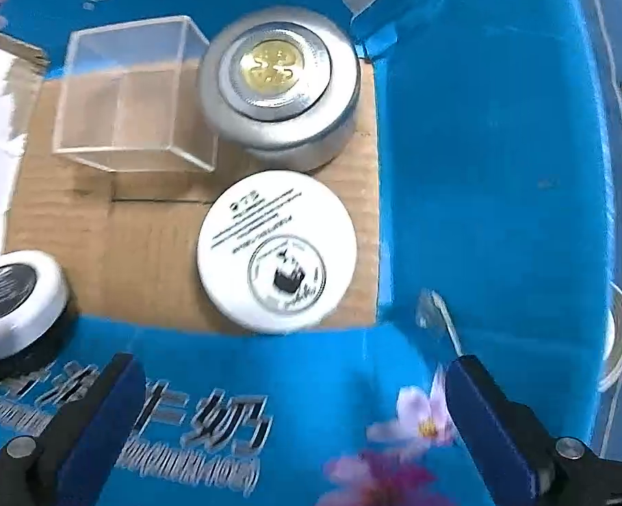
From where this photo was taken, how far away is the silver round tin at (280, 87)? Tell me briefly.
15.3 centimetres.

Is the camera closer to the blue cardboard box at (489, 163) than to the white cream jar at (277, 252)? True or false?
True

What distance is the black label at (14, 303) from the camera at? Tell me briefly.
That's 16.6 centimetres.

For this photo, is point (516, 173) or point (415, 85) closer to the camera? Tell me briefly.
Point (516, 173), by the look of it.

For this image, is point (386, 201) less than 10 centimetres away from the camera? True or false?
False

